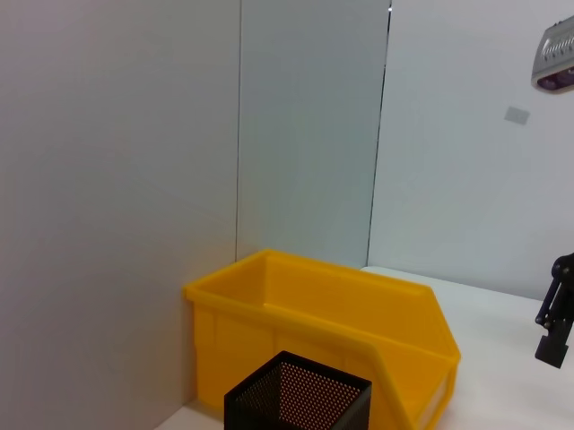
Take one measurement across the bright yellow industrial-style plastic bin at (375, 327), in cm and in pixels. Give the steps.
True size ≈ 24.2 cm
Edges: (194, 322), (459, 359)
Size in the image = √((459 − 194)² + (359 − 322)²) = 268 px
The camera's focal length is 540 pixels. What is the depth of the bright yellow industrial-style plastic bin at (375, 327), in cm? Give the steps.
Distance = focal length × true size ÷ size in the image = 540 × 24.2 ÷ 268 = 48.8 cm
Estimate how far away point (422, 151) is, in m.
0.855
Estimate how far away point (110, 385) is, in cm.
42.6
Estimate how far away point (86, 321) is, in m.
0.393
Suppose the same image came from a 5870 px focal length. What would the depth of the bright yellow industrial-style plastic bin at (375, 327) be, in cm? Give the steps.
Distance = focal length × true size ÷ size in the image = 5870 × 24.2 ÷ 268 = 530.1 cm
